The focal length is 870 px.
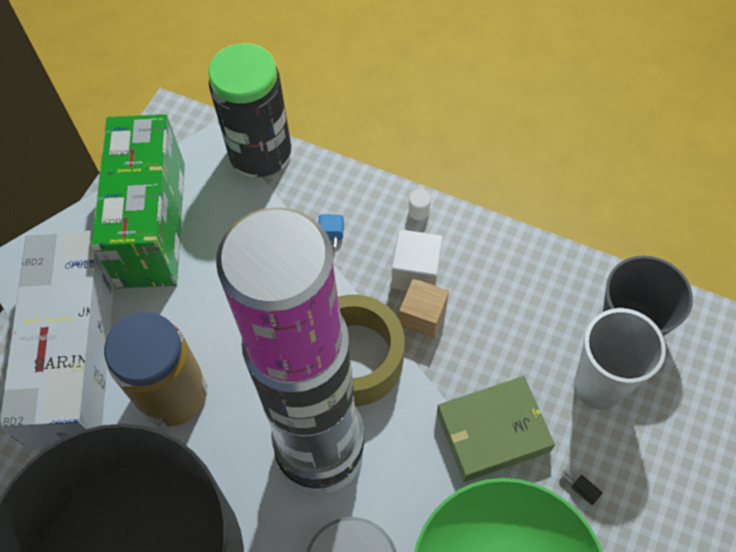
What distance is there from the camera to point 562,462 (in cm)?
84.8

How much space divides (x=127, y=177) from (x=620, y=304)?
529 millimetres

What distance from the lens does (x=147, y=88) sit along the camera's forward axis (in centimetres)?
194.4

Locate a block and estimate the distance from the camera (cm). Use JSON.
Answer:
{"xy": [416, 258], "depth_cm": 89.9}

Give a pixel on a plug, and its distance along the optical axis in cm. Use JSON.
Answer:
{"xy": [581, 485], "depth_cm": 82.4}

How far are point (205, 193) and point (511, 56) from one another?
3.823 ft

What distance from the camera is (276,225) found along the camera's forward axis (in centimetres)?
49.7

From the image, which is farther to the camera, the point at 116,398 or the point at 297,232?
the point at 116,398

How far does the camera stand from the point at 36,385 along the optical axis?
0.820 metres

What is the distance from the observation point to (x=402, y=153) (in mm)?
1852

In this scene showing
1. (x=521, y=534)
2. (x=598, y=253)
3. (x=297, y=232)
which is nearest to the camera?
(x=297, y=232)

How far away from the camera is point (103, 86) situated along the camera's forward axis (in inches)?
76.71

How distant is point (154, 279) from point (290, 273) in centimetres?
47.9

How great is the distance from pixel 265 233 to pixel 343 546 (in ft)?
1.291

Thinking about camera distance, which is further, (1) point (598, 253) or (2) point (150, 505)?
(1) point (598, 253)

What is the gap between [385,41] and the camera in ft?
6.532

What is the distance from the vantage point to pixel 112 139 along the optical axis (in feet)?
2.999

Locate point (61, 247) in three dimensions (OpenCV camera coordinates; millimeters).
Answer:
(-312, -29, 887)

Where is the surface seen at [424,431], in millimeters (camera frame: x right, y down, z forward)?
(56, 154, 864)
